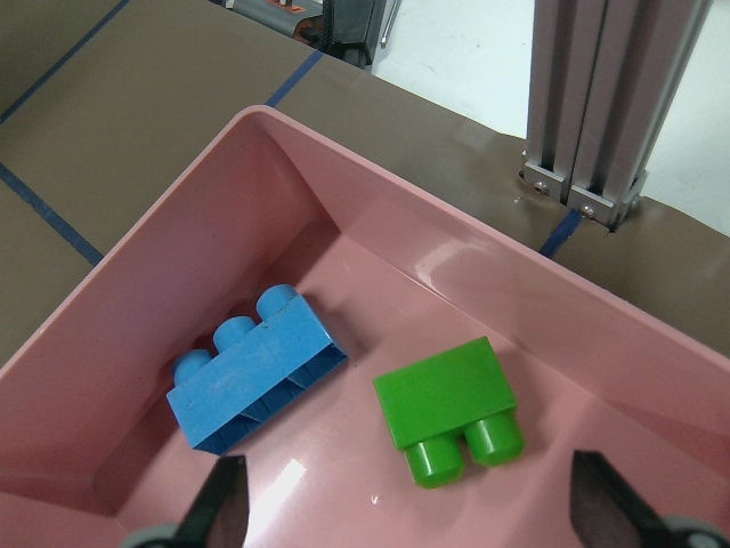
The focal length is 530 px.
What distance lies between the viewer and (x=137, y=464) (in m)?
0.325

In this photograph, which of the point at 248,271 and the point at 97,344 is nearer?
the point at 97,344

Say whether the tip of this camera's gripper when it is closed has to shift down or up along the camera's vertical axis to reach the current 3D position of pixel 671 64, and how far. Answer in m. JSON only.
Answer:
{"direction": "up", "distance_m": 0.138}

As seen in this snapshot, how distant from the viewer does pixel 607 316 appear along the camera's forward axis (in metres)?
0.202

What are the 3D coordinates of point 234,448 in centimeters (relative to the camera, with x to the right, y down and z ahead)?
(-7.9, 10.3, 31.4)

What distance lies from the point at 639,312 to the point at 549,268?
3.5 centimetres

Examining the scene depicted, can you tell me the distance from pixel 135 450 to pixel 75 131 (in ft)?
0.967

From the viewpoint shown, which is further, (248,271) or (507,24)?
(507,24)

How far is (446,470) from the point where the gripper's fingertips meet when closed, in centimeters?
10.8

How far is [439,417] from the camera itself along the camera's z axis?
0.260 meters

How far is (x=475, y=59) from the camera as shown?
1.606 ft

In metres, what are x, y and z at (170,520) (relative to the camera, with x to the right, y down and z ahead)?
(-0.114, 0.142, 0.306)

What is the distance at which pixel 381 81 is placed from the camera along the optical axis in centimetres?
40.6

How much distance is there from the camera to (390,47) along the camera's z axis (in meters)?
0.522

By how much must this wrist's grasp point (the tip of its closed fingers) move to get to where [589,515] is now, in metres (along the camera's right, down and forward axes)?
(0.044, 0.003, -0.027)

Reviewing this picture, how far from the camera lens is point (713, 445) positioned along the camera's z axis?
0.232 metres

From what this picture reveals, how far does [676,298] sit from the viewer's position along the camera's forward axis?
291mm

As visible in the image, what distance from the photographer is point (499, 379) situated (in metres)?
0.261

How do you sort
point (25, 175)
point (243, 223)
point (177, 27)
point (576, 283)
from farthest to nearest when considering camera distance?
point (177, 27)
point (25, 175)
point (243, 223)
point (576, 283)

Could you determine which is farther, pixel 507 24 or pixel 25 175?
pixel 507 24

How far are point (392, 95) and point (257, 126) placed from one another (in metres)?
0.146

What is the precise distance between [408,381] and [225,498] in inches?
6.23

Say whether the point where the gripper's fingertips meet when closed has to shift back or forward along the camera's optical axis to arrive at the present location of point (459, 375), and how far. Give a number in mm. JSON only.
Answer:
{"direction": "forward", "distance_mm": 106}

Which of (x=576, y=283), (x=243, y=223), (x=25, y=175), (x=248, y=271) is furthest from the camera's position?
(x=25, y=175)

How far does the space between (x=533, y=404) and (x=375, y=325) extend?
100 millimetres

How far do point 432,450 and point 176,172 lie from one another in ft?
0.964

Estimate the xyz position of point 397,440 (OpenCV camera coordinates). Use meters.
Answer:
(0.015, 0.082, 0.261)
